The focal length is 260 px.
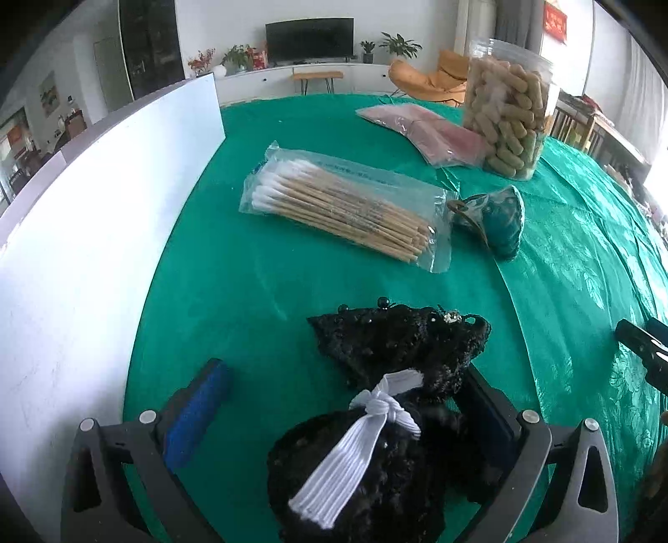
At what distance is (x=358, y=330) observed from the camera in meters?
0.104

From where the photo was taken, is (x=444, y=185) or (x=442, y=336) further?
(x=444, y=185)

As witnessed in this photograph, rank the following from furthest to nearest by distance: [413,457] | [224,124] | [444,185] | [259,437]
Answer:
1. [224,124]
2. [444,185]
3. [259,437]
4. [413,457]

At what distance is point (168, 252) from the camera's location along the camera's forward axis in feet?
0.501

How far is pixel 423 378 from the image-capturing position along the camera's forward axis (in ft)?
0.268

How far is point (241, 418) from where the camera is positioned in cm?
9.5

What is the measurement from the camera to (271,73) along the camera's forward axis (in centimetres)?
177.7

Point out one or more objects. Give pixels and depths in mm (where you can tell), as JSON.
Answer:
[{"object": "flat pink packet", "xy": [430, 134], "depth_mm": 221}, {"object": "green tablecloth", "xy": [234, 272], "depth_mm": 141}, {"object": "clear snack jar", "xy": [509, 113]}, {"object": "small teal pouch", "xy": [497, 222], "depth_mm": 136}, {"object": "white board", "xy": [84, 234]}, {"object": "white ribbon", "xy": [359, 451], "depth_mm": 59}]

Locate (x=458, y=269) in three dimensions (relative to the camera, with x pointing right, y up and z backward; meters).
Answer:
(0.072, 0.010, -0.142)

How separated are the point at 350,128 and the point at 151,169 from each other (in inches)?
9.19

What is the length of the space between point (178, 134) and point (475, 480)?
288mm

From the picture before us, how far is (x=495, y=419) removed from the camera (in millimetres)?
64

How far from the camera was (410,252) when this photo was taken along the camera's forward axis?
143 mm

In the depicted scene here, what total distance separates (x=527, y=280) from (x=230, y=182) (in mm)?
247

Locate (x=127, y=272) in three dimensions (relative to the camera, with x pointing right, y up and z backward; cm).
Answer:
(-12.1, 0.8, -11.2)

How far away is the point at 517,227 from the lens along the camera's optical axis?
0.130 m

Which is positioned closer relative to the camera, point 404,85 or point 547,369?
point 547,369

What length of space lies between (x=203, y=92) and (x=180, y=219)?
6.05 inches
